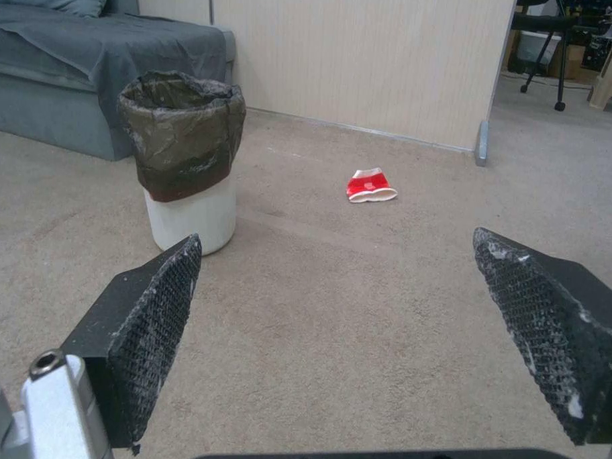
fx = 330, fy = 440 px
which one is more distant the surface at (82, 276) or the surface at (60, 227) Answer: surface at (60, 227)
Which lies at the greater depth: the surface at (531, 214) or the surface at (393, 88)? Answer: surface at (393, 88)
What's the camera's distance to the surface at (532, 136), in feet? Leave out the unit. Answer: 5.5
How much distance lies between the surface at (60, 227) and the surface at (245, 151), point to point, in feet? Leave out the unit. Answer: 2.0
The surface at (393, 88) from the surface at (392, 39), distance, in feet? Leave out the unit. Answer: 0.5
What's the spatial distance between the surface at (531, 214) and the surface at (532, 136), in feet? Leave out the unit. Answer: 2.8
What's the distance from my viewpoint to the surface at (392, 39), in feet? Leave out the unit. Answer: 4.6
